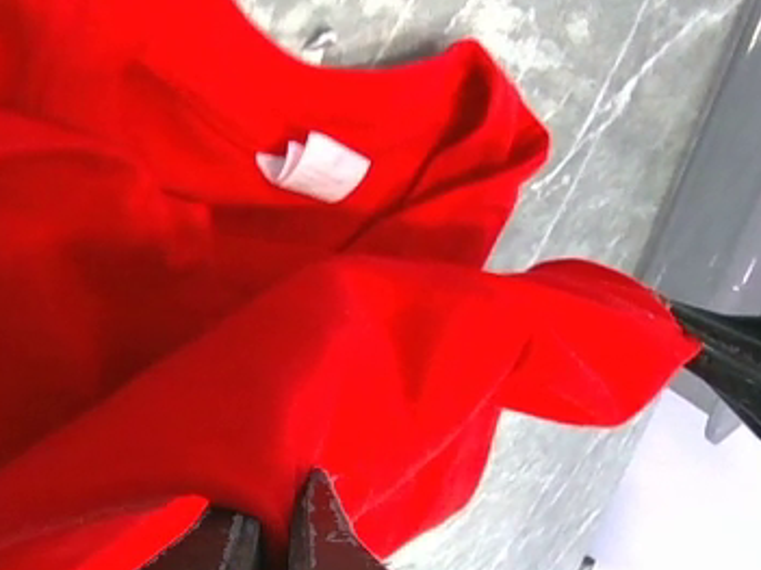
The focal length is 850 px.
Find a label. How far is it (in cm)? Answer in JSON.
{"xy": [313, 167], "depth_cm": 23.7}
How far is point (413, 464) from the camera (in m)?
0.201
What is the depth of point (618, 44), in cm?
37.9
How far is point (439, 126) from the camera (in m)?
0.284
